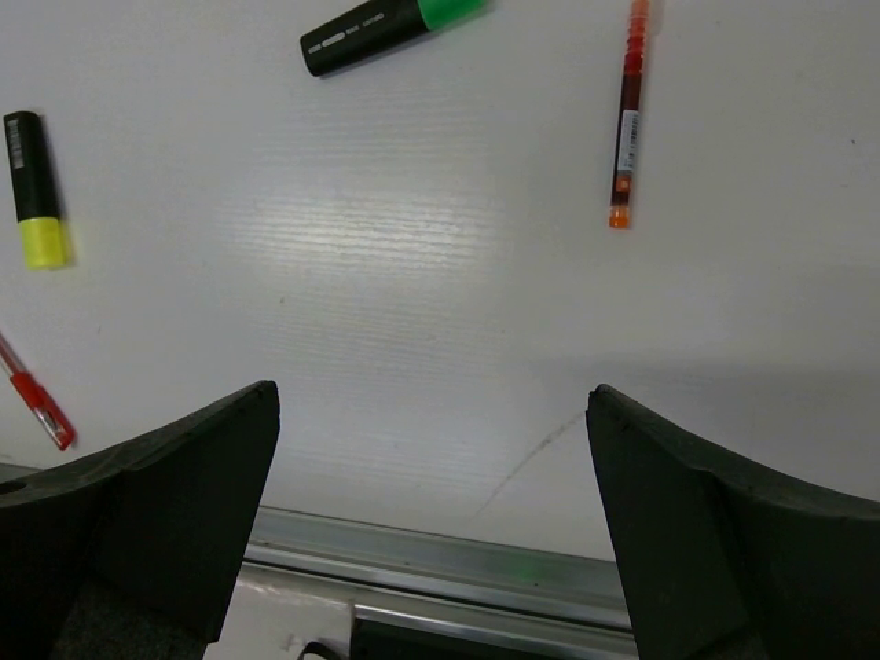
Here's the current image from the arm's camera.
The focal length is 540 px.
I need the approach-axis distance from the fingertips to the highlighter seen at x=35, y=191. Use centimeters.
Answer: Around 21.7 cm forward.
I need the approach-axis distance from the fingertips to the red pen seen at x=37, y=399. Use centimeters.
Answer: Around 12.6 cm forward.
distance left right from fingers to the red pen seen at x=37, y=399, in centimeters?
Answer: 29.6 cm to the left, roughly.
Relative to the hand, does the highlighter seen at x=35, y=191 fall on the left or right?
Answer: It's left for the highlighter seen at x=35, y=191.
